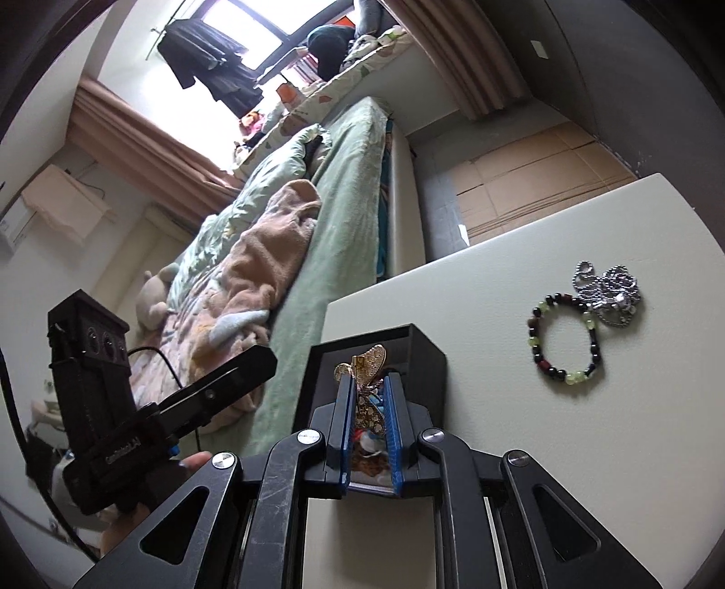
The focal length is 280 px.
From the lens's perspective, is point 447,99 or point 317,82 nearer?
point 447,99

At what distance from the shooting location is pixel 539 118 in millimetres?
899

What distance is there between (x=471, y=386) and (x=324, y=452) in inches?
5.94

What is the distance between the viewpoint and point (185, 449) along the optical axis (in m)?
0.398

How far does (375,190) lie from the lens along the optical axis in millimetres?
673

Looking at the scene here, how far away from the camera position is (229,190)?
164.8cm

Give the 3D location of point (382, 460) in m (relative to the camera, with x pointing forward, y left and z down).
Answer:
(0.189, -0.011, 0.111)

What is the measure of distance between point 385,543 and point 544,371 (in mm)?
174

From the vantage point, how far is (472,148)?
43.38 inches

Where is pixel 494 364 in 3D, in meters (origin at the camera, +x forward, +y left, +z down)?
(0.191, -0.095, 0.039)

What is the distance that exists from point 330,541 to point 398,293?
0.257m

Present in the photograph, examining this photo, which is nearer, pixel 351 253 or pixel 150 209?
pixel 351 253

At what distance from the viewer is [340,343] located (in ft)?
0.750

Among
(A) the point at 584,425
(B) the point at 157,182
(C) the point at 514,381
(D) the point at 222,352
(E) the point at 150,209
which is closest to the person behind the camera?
(A) the point at 584,425

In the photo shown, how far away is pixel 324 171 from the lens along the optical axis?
0.744 metres

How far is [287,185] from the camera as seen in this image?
24.38 inches

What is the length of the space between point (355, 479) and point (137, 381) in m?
1.521

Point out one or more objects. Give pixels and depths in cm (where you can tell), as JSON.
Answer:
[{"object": "gold butterfly brooch", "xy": [364, 369], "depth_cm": 13.1}, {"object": "silver chain", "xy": [609, 295]}]
